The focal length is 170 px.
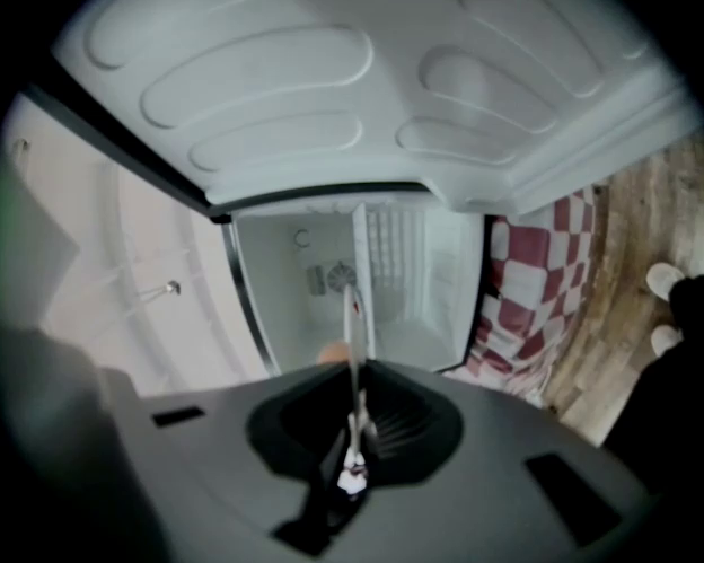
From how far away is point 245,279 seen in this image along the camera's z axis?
241 millimetres

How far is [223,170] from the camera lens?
4.62 inches

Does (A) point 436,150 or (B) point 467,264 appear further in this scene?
(B) point 467,264

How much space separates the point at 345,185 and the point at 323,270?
0.309 meters

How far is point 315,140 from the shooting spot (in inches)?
4.41

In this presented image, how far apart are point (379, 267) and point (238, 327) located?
3.753m

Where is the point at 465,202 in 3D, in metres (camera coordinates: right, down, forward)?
(0.120, -0.084, 0.150)

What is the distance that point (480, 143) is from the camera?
0.111 m

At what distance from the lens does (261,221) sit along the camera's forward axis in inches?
10.78

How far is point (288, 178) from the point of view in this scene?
0.140 m

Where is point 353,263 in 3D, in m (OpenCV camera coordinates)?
(0.005, -0.049, 0.456)

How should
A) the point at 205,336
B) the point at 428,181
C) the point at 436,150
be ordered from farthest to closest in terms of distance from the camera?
the point at 205,336
the point at 428,181
the point at 436,150

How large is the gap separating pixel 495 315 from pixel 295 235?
0.507 meters

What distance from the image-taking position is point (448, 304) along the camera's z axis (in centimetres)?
38.2

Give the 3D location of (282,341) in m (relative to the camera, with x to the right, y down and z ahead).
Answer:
(-0.144, 0.124, 0.330)

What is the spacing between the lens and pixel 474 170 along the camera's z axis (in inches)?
5.43

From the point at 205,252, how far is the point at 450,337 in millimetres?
3852

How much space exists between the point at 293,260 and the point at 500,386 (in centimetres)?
59.7

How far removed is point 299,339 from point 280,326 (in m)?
0.108

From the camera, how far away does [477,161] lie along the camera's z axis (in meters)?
0.130

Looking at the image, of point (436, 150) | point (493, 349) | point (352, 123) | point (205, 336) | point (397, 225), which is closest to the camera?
point (352, 123)

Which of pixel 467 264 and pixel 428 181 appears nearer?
pixel 428 181

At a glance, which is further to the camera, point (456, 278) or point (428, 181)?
point (456, 278)
